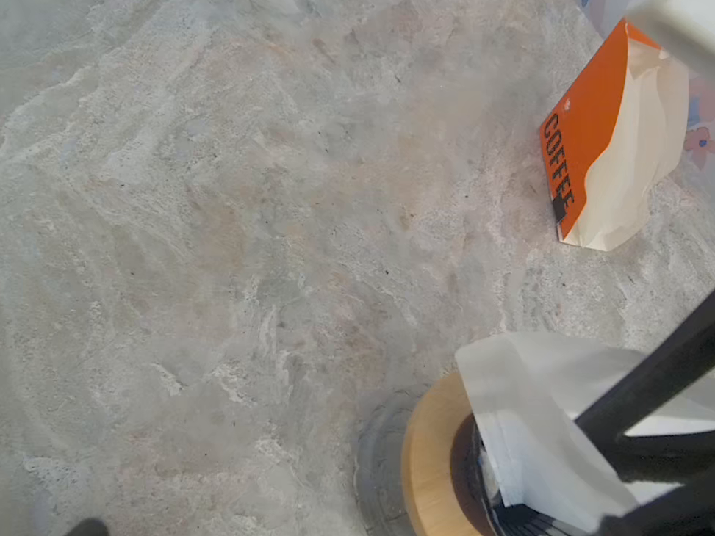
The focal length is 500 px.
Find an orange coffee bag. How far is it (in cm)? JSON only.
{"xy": [612, 136], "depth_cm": 39.5}
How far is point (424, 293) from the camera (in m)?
0.393
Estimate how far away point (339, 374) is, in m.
0.347
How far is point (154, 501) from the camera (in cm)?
28.6
